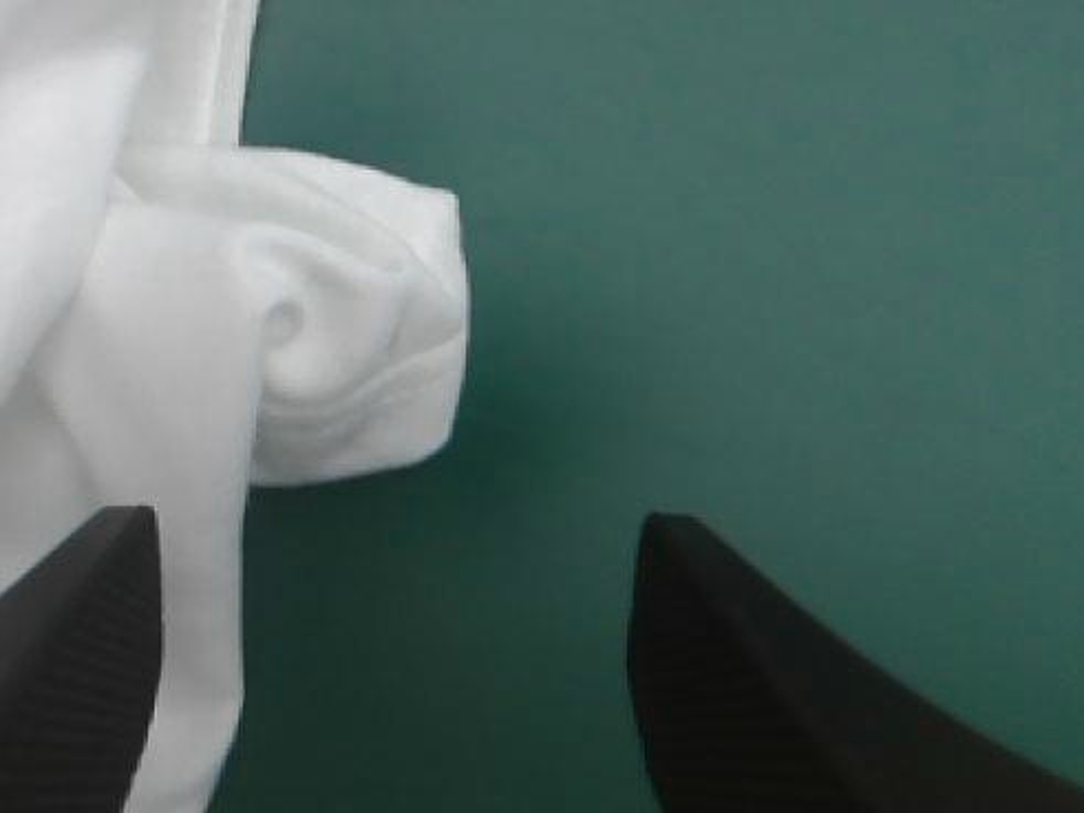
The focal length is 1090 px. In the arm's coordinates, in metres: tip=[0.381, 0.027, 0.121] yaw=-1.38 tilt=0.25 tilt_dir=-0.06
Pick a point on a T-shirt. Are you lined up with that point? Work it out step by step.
T-shirt: at (345, 321)
Going straight down, the gripper lands at: (375, 480)
Offset right in the image ≈ -0.005 m
Offset up in the image ≈ 0.026 m
Image right, in the arm's axes = (cos(yaw), sin(yaw)) = (cos(-1.38), sin(-1.38)) = (0.190, -0.982)
Image up, in the arm's axes = (-sin(yaw), cos(yaw)) = (0.982, 0.190)
Move = offset right × image right + offset up × image up = -0.005 × (0.190, -0.982) + 0.026 × (0.982, 0.190) = (0.025, 0.010) m
Goal = tip + move = (0.381, 0.027) + (0.025, 0.010) = (0.406, 0.037) m
Distance to move = √(0.025² + 0.010²) = 0.027 m
Lined up (within 0.02 m)? 0.027 ≥ 0.02, so no
